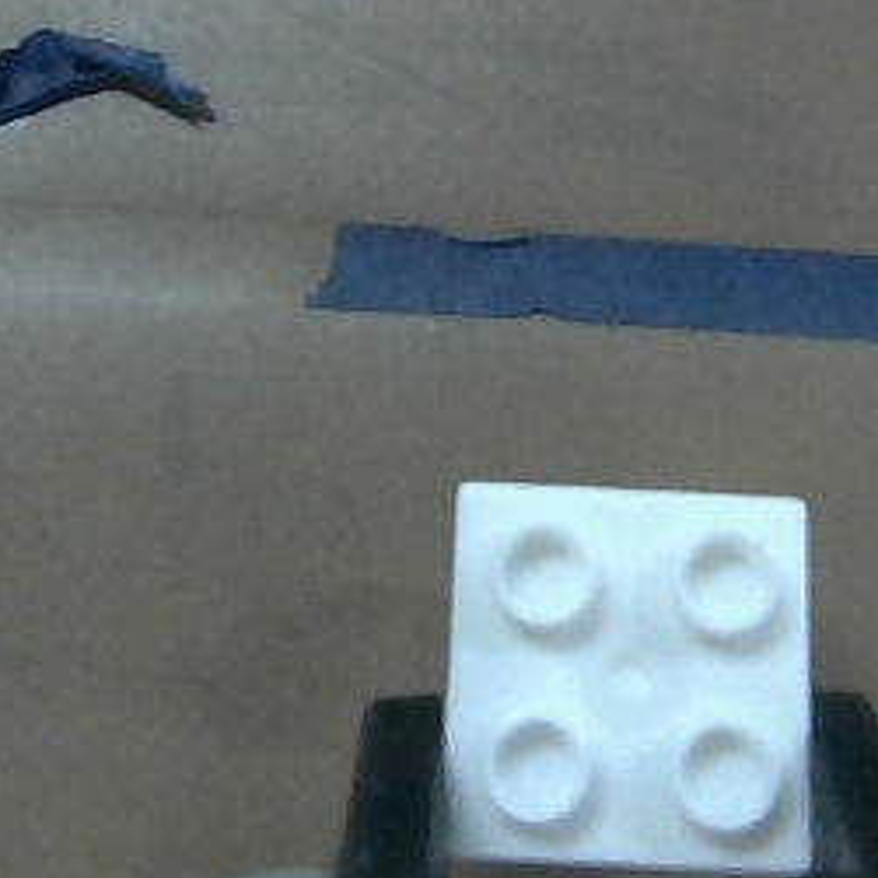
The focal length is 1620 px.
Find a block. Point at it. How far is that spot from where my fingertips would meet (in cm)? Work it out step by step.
Where the fingertips would meet: at (619, 810), depth ≈ 16.0 cm
Block: at (624, 701), depth ≈ 14.1 cm
Forward = object depth - fingertip depth = 14.1 - 16.0 = -1.9 cm
Right of the fingertips ≈ -0.1 cm
Down from the fingertips ≈ -1.6 cm
Distance = √(forward² + right² + down²) = √((-1.9)² + (-0.1)² + (-1.6)²) = 2.5 cm
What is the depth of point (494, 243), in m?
0.19
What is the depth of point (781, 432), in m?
0.18
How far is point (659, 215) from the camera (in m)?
0.19
